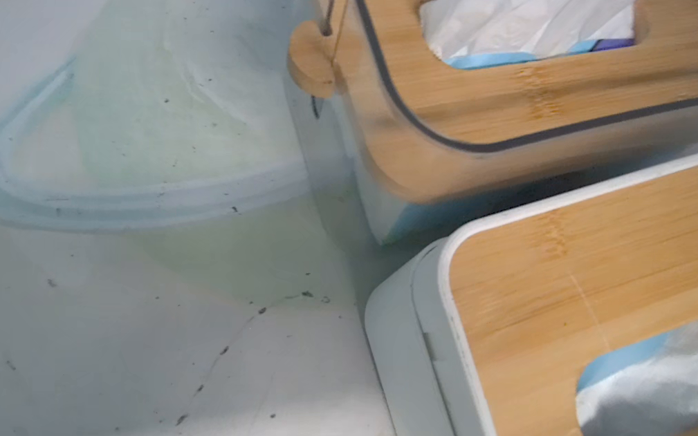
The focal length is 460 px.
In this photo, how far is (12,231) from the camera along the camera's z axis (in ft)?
0.64

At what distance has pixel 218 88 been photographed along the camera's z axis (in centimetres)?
23.6

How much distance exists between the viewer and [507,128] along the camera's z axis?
0.17 m

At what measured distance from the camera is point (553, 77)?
178 millimetres

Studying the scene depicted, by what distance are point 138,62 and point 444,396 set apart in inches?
7.90

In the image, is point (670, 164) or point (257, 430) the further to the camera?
point (257, 430)

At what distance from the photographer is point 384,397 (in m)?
0.20

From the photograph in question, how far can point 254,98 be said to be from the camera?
23.8cm

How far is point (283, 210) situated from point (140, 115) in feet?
0.26

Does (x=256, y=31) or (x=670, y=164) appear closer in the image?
(x=670, y=164)

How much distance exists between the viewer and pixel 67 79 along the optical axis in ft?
0.73

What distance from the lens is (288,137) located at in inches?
9.22

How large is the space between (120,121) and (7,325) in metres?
0.09

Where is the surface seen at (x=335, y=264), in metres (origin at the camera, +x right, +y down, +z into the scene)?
(-0.006, 0.022, 0.218)

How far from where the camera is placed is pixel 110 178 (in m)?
0.21

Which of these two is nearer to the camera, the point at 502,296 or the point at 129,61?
the point at 502,296

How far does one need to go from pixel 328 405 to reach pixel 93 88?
17.5 centimetres

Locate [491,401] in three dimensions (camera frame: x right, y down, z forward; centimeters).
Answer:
(4.0, 4.8, 12.5)

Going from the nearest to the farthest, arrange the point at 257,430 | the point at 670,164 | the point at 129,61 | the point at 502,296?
the point at 502,296
the point at 670,164
the point at 257,430
the point at 129,61

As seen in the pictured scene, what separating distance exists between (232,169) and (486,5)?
0.13 m

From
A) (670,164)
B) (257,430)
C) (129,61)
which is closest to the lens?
(670,164)

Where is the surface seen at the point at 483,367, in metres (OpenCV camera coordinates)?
(0.038, 0.040, 0.127)
